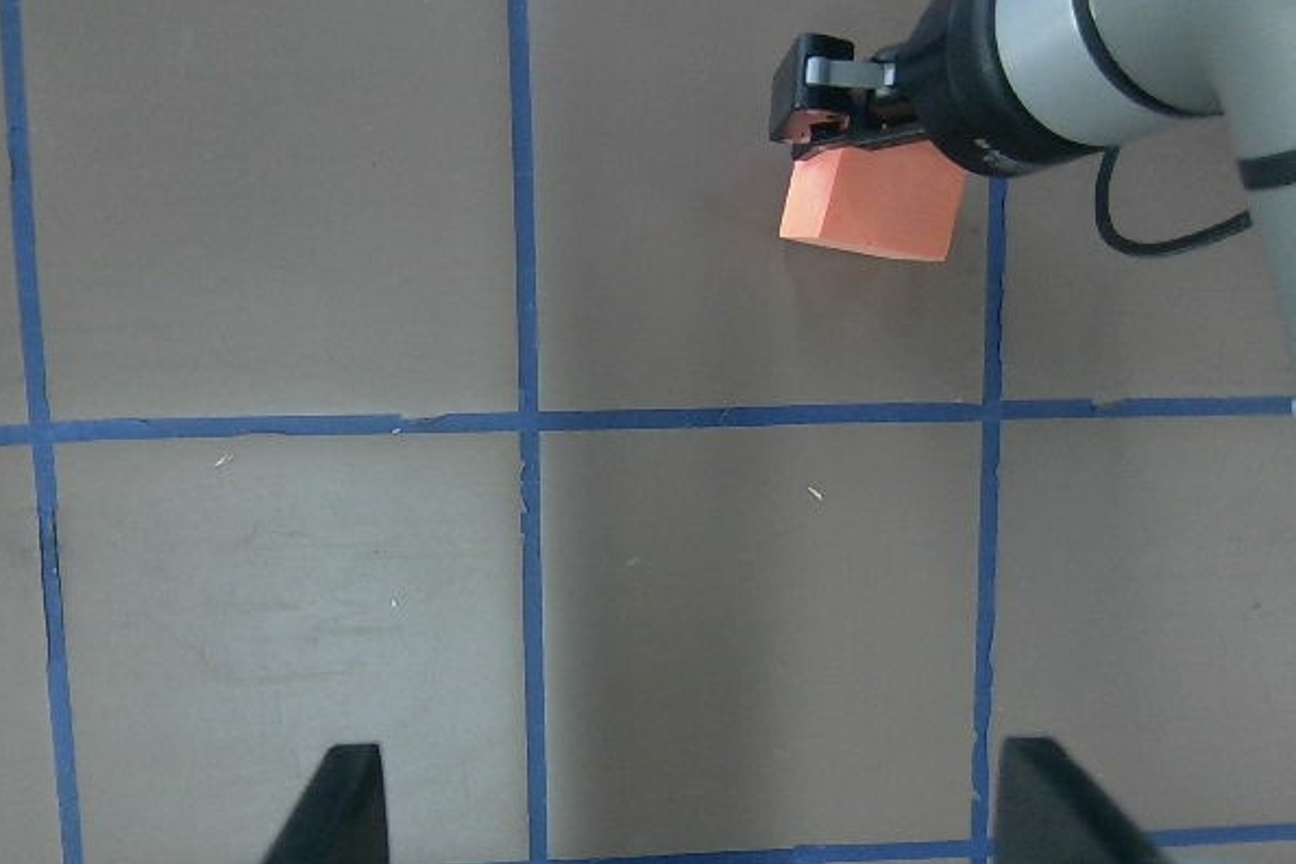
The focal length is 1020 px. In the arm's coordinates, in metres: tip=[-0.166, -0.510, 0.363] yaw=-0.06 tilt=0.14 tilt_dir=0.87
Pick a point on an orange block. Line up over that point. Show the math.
Orange block: at (887, 201)
Where the gripper would land: (596, 520)
Gap right in the image ≈ 0.128 m
Gap up in the image ≈ 0.146 m
Image right, in the arm's axes = (cos(yaw), sin(yaw)) = (cos(-0.06), sin(-0.06)) = (0.998, -0.060)
Image up, in the arm's axes = (-sin(yaw), cos(yaw)) = (0.060, 0.998)
Move = gap right × image right + gap up × image up = 0.128 × (0.998, -0.060) + 0.146 × (0.060, 0.998) = (0.137, 0.138) m
Goal = tip + move = (-0.166, -0.510) + (0.137, 0.138) = (-0.029, -0.372) m
Distance to move = √(0.137² + 0.138²) = 0.194 m
Lined up before the move (within 0.02 m)? 0.194 ≥ 0.02, so no
